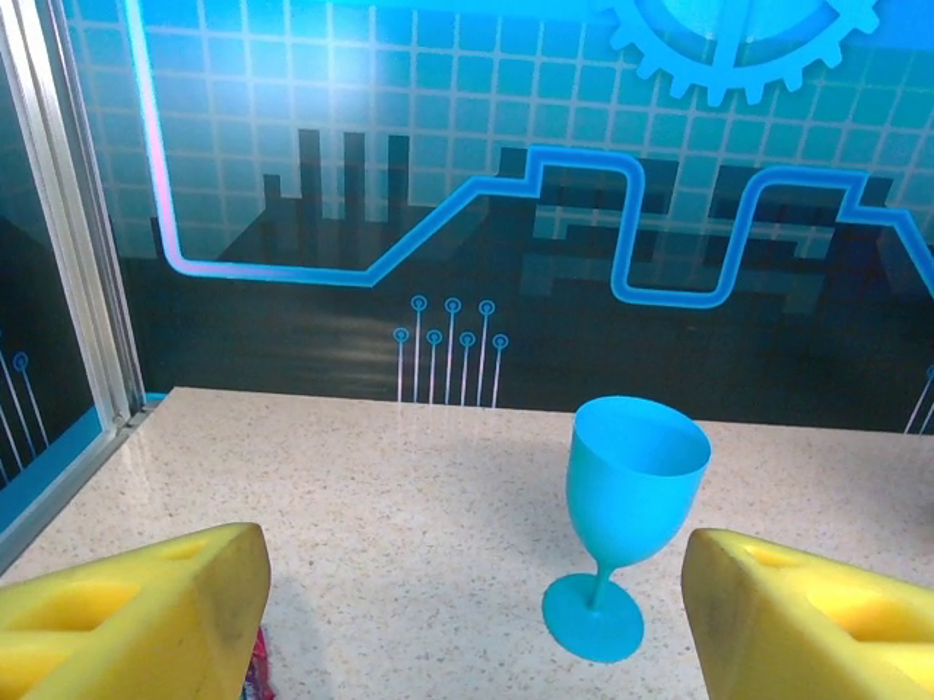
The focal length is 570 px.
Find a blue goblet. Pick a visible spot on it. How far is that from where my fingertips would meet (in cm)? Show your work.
Where the fingertips would meet: pixel (474, 557), depth ≈ 9.3 cm
Blue goblet: pixel (639, 455), depth ≈ 38.6 cm
Ahead = object depth - fingertip depth = 38.6 - 9.3 = 29.3 cm
Right of the fingertips ≈ 11.6 cm
Down from the fingertips ≈ 3.8 cm
Distance = √(ahead² + right² + down²) = √(29.3² + 11.6² + 3.8²) = 31.7 cm
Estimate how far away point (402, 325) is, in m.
0.631
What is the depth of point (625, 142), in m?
0.544
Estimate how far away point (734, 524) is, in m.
0.520
